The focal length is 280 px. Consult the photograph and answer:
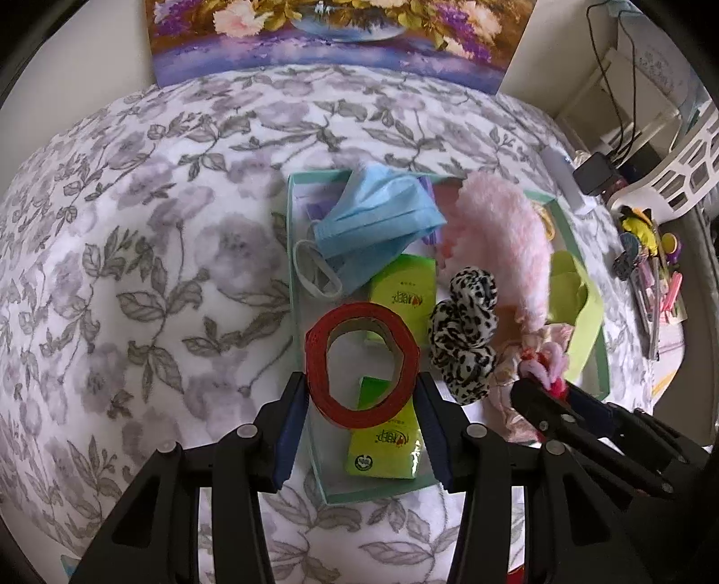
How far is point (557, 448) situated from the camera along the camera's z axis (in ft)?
0.200

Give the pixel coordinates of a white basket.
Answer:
(688, 166)

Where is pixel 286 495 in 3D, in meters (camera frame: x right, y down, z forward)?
(-0.051, 0.131, 0.158)

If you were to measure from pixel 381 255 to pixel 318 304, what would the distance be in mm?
57

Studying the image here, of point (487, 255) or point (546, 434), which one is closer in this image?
point (546, 434)

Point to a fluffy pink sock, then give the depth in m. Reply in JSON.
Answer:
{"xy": [503, 225], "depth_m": 0.168}

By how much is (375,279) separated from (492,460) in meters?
0.139

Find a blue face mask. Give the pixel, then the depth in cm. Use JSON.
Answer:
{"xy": [378, 220], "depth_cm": 15.9}

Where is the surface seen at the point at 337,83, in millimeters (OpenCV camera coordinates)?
(-28, -309, 285)

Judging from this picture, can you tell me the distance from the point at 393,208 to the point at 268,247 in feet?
0.339

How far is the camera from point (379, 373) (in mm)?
191

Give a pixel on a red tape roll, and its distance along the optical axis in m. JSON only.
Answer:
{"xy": [360, 315], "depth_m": 0.126}

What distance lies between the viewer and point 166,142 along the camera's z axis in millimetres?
222

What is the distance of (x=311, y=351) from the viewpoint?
11.7 cm

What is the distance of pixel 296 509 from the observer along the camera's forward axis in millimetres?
155

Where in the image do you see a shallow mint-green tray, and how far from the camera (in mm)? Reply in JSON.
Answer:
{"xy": [382, 494], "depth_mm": 142}

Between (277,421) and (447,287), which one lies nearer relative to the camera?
(277,421)

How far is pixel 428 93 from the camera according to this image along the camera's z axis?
31.0cm

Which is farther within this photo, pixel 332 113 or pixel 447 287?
pixel 332 113

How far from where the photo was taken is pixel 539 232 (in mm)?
159

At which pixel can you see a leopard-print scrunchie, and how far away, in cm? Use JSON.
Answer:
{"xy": [463, 328], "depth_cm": 14.7}

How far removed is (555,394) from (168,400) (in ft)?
0.841

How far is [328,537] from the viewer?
0.496 feet
